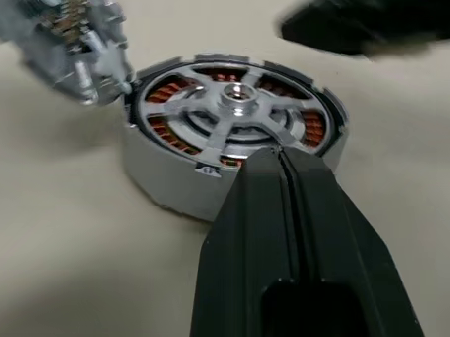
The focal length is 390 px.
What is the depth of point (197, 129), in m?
0.153
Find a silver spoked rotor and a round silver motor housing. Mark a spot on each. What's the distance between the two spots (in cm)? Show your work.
Silver spoked rotor: at (237, 101), depth ~ 16.1 cm
Round silver motor housing: at (230, 138), depth ~ 14.9 cm
Offset in the image plane ~ 1.5 cm
Depth offset = 16.1 - 14.9 = 1.2 cm
Total distance = sqrt(offset in the image plane**2 + depth offset**2) = sqrt(1.5**2 + 1.2**2) = 1.9 cm
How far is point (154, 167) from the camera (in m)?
0.141
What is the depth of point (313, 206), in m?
0.068
